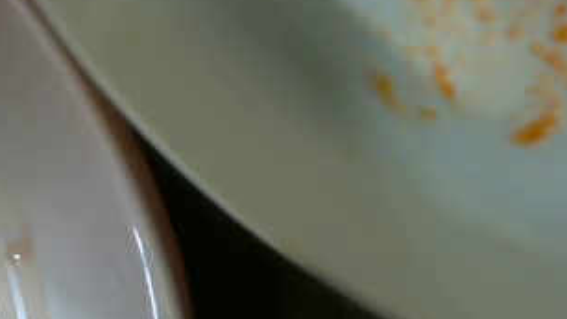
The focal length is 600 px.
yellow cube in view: Nope.
